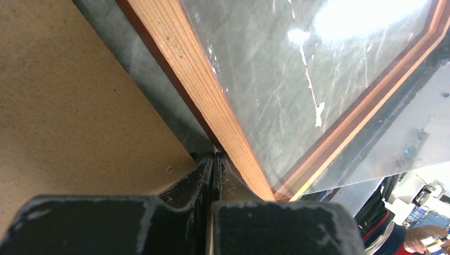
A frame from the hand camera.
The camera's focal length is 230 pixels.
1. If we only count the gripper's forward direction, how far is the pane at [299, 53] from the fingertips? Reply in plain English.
Moving straight along its axis, the tool tip reaches the level of the pane at [299, 53] after 6.2 cm.
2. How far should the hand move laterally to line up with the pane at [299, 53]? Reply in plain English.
With respect to the gripper tips, the lateral displacement of the pane at [299, 53] is 5.8 cm to the right.
